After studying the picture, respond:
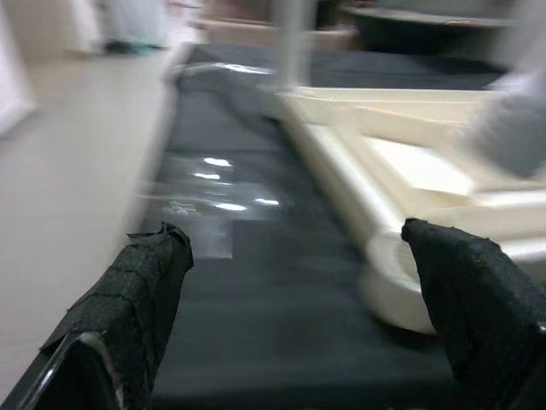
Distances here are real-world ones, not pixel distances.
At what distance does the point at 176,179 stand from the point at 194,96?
0.858 ft

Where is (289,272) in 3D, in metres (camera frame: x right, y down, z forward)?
(0.010, 0.052, 0.271)

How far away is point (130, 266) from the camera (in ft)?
0.240

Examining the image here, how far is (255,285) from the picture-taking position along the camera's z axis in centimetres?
25.6

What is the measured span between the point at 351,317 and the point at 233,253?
4.10 inches

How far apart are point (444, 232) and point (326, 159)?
0.871ft

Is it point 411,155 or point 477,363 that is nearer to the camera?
point 477,363

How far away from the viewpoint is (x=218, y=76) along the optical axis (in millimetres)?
663

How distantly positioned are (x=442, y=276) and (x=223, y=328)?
0.171 metres

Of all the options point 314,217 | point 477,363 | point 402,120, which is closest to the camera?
point 477,363

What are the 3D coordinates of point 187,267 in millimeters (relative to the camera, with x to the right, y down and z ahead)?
(-26, 18, 99)

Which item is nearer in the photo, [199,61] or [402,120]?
[402,120]

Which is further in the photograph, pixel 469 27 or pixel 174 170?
pixel 469 27

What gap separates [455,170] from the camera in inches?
15.38

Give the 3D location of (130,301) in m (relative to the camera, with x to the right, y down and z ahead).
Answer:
(-0.028, 0.018, 0.065)

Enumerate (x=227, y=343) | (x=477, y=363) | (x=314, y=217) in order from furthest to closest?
(x=314, y=217)
(x=227, y=343)
(x=477, y=363)

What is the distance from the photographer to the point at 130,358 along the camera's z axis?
0.066 meters

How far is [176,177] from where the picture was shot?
365mm

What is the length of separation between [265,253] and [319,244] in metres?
0.049

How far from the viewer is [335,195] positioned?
0.334m

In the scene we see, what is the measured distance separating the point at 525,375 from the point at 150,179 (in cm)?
35.0

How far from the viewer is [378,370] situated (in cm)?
21.3

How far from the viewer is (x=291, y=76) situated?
0.469m
